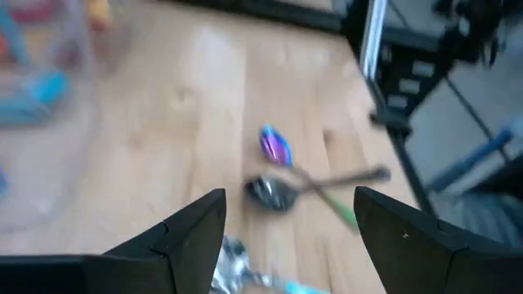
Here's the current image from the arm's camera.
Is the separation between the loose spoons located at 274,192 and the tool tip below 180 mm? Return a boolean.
true
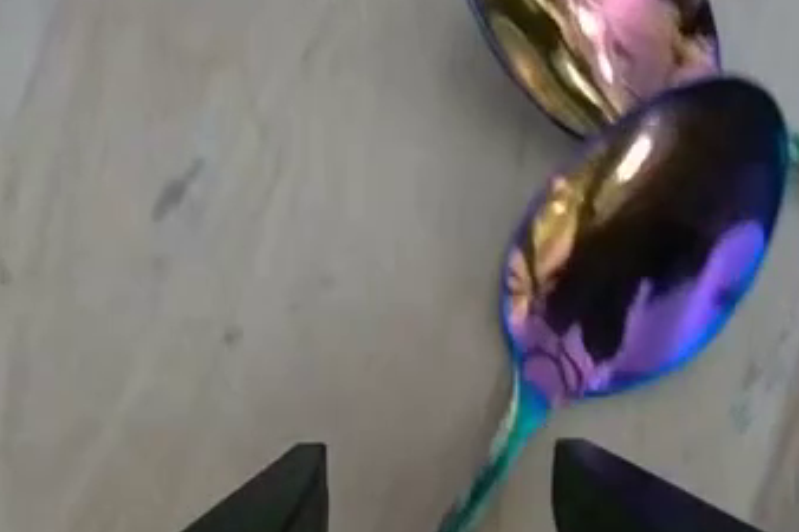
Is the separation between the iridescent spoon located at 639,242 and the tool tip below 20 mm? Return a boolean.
false
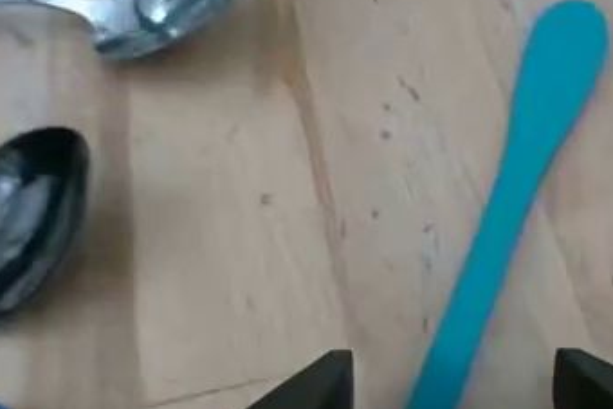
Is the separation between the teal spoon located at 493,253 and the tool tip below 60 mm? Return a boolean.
true
